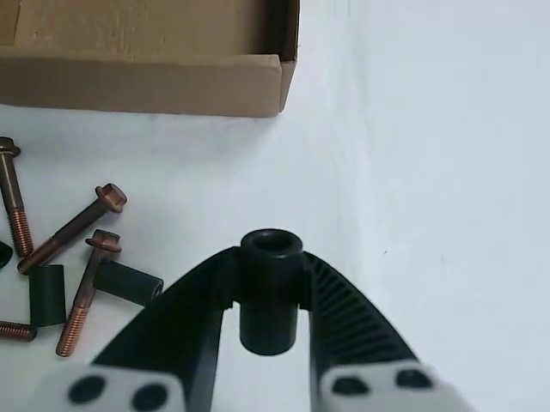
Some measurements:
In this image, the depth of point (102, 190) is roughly 23.0 cm.
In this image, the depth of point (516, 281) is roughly 25.3 cm.
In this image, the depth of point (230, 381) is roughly 22.7 cm.
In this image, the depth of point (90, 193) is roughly 24.6 cm.
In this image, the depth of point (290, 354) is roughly 23.3 cm.
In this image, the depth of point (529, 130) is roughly 27.6 cm.
